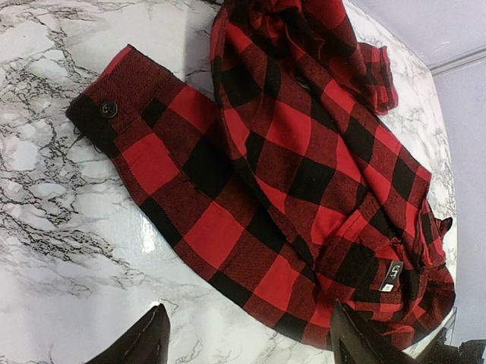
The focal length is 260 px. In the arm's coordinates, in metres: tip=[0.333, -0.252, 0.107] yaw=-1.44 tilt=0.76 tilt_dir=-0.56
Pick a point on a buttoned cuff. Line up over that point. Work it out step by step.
Buttoned cuff: at (110, 110)
Where the gripper would land: (181, 275)
Offset right in the picture ≈ -0.057 m
Offset up in the picture ≈ 0.109 m
Picture right, in the arm's axes = (cos(yaw), sin(yaw)) = (cos(-1.44), sin(-1.44)) = (0.130, -0.991)
Picture up, in the arm's axes = (-sin(yaw), cos(yaw)) = (0.991, 0.130)
Move = offset right · picture right + offset up · picture up = -0.057 · (0.130, -0.991) + 0.109 · (0.991, 0.130) = (0.101, 0.071) m
Goal = tip + move = (0.333, -0.252) + (0.101, 0.071) = (0.434, -0.181) m
Length of the move = √(0.101² + 0.071²) = 0.123 m
Lined up to begin with (within 0.02 m)? 0.123 ≥ 0.02, so no
